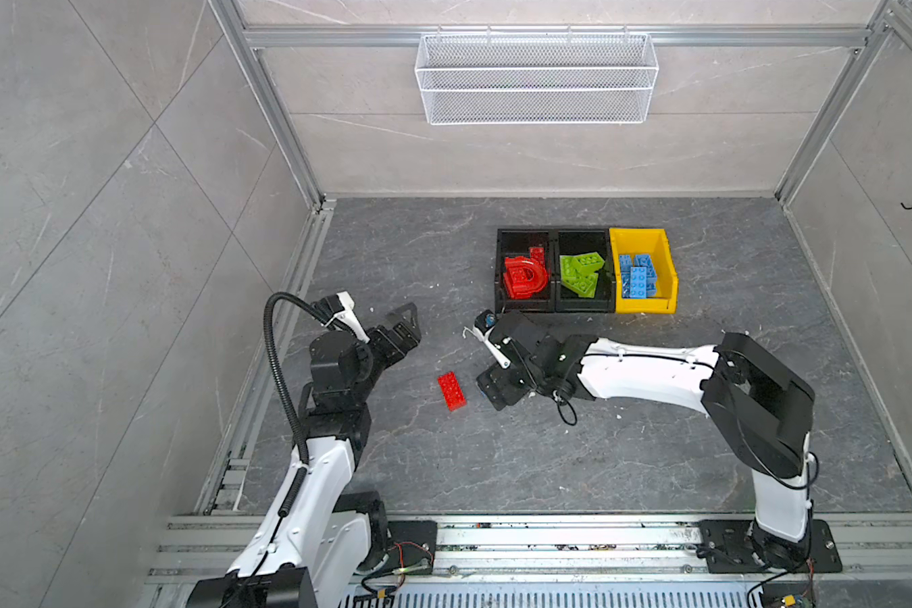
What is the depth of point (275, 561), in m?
0.433
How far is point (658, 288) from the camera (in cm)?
104.8
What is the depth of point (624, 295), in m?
1.002
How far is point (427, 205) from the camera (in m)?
1.216
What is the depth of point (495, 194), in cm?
124.9
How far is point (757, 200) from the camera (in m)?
1.237
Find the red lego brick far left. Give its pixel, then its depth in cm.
(452, 392), 89.4 cm
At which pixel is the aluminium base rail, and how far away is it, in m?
(502, 555), 0.748 m
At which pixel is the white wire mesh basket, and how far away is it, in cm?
(605, 82), 90.3 cm
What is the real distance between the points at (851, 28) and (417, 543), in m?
1.188
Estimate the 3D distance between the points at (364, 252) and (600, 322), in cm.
55.1
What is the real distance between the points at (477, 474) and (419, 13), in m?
0.826
